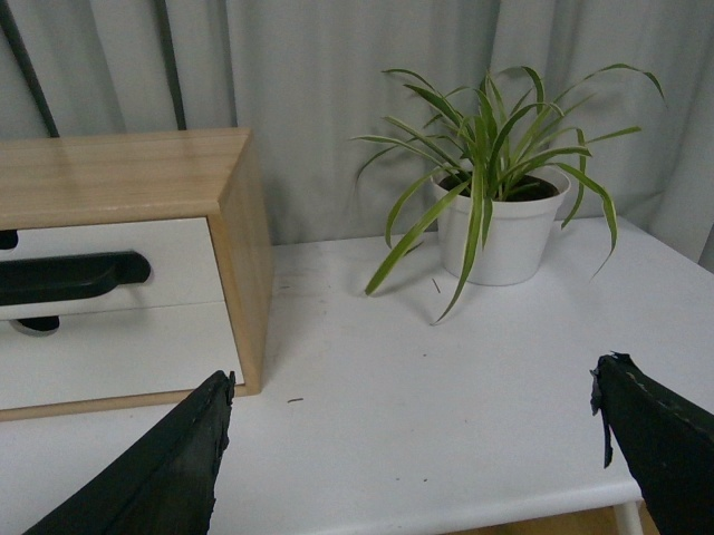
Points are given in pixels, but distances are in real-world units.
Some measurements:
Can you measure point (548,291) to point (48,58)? Roughly 70.5 centimeters.
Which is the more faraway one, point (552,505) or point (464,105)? Point (464,105).
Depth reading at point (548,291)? Roughly 59.9 centimeters.
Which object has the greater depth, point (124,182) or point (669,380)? Point (669,380).
